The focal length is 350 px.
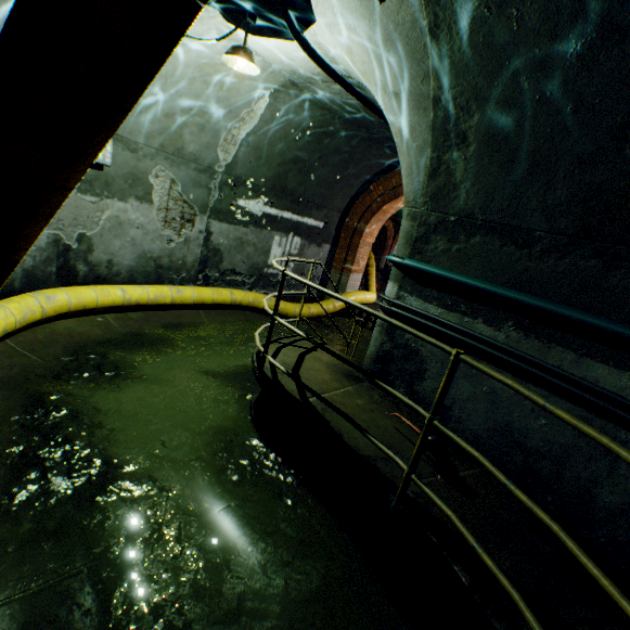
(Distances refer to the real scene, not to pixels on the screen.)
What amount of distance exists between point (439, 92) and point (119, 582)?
4809mm

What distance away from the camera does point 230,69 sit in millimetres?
5405

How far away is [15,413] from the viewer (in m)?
3.54

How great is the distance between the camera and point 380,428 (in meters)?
3.53

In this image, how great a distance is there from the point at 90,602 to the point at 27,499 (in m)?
1.07

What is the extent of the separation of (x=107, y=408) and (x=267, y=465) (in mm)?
2130

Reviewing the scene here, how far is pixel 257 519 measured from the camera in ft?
10.7

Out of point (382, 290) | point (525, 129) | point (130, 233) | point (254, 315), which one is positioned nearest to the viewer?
point (525, 129)

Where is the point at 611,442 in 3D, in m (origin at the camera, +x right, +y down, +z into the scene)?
(1.29, 0.56, 1.49)

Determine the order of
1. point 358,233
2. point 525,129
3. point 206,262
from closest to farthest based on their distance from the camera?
1. point 525,129
2. point 206,262
3. point 358,233

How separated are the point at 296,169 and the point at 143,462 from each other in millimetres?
6801

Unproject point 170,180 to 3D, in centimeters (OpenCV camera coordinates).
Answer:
(-265, -246, 645)

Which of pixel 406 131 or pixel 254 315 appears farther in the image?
pixel 254 315

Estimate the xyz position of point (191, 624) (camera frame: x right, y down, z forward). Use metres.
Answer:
(-0.85, 2.13, 2.33)

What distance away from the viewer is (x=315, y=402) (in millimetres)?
3696

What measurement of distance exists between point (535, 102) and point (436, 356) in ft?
8.11

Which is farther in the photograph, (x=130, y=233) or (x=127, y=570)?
(x=130, y=233)

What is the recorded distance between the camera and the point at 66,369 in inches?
179

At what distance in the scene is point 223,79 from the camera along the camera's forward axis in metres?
5.57

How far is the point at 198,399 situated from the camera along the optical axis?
16.2 feet

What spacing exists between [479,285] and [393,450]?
1.83 meters

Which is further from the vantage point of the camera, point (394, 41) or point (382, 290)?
point (382, 290)

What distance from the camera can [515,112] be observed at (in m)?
2.93
